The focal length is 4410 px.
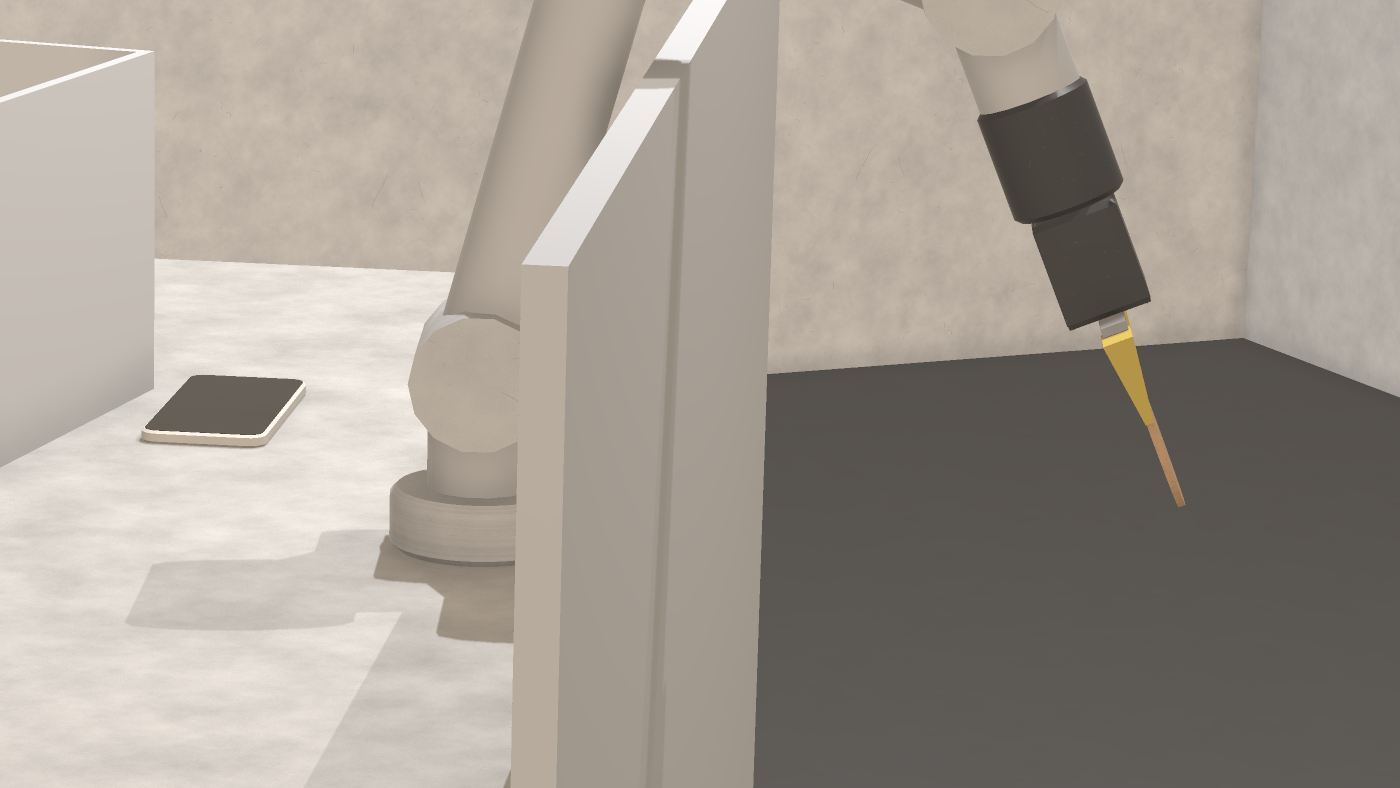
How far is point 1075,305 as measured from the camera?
2427 mm

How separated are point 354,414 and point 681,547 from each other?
0.339 meters

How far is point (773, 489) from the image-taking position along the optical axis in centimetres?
590.4

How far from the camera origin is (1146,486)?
5981 millimetres

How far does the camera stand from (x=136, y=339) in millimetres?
2814

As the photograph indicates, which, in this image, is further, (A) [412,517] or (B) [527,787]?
(A) [412,517]

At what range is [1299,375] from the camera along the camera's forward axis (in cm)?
668.8

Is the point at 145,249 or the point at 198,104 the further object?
the point at 198,104

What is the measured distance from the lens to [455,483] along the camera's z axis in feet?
8.061

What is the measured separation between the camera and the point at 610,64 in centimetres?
240.9

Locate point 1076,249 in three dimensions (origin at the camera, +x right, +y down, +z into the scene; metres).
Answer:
(0.207, -0.079, 2.421)

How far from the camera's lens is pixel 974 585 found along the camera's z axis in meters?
5.460

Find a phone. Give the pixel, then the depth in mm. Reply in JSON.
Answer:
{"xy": [224, 411], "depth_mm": 2757}

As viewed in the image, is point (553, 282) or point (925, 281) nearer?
point (553, 282)

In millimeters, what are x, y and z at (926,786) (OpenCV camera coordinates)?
(240, 416, 4671)

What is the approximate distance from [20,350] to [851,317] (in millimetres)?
4034

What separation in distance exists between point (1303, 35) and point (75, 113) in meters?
4.257

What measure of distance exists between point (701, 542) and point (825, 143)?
388.9cm
